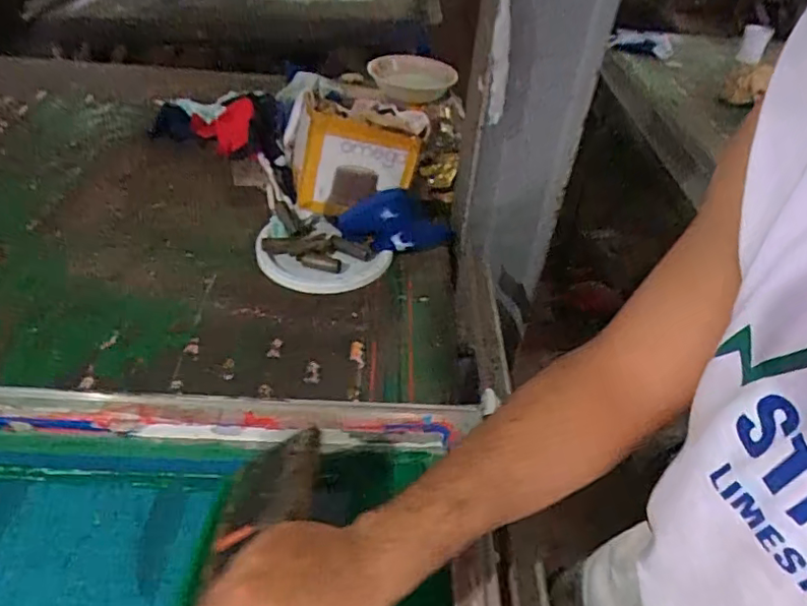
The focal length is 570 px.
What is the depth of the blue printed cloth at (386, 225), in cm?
87.3
